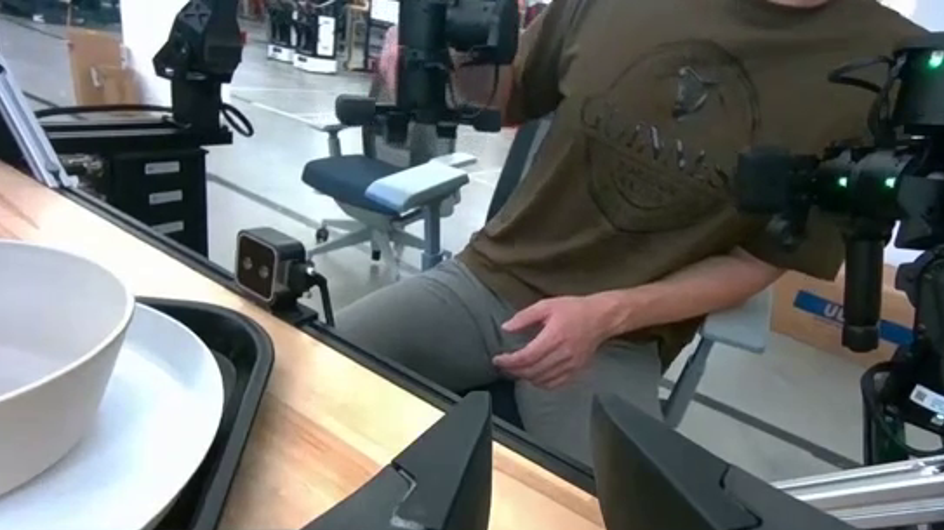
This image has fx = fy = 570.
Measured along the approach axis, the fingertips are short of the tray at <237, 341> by 23 cm.
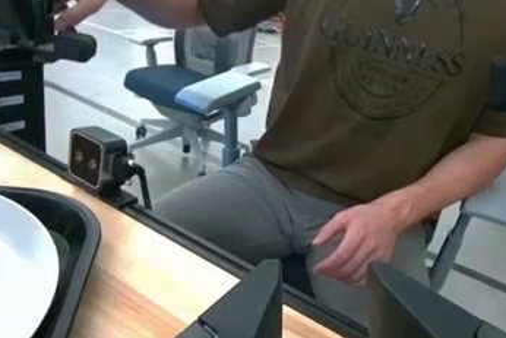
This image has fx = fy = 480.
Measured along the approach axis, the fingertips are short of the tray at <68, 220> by 23 cm.
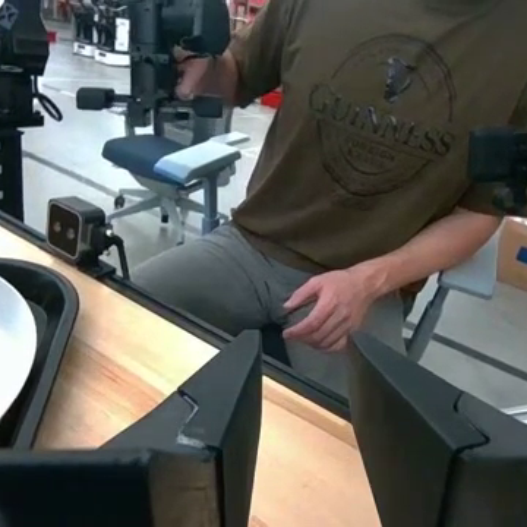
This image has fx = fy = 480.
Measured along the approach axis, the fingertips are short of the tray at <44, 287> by 24 cm.
